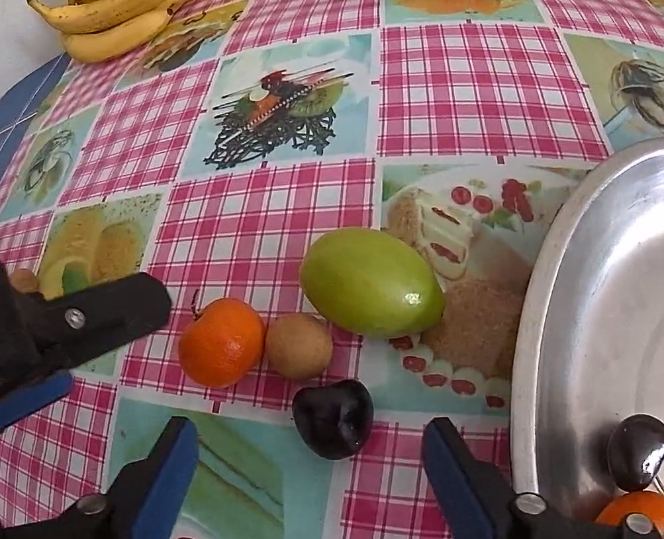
- proximity winner the point at <383, 370> vs the point at <242, 6>: the point at <383, 370>
- the point at <393, 373> compared to the point at <217, 196>, nearer: the point at <393, 373>
- farther of the point at <591, 88> and the point at <112, 204>: the point at <112, 204>
- est. distance the point at <112, 204> to the point at <591, 88>: 31.9 cm
- Euclidean the point at <242, 6>–the point at <492, 230>: 33.2 cm
- distance from camera to the point at <492, 230>: 17.1 cm
